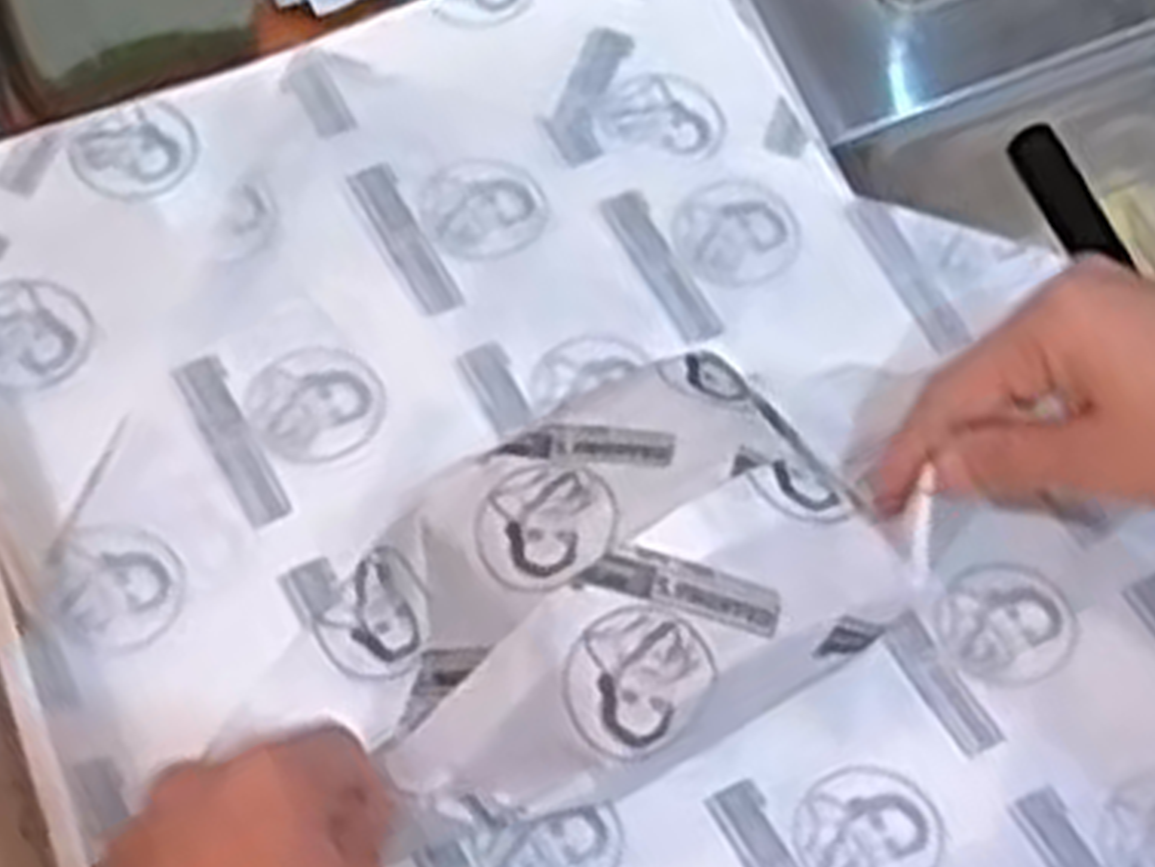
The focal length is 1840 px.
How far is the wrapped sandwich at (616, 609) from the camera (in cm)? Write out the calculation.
Endpoints: (394, 788), (918, 524)
True size ≈ 16.8 cm
Size in the image = √((918 - 394)² + (788 - 524)²) = 587 px
Distance from the camera = focal length × true size / size in the image = 1840 × 16.8 / 587 = 52.7 cm
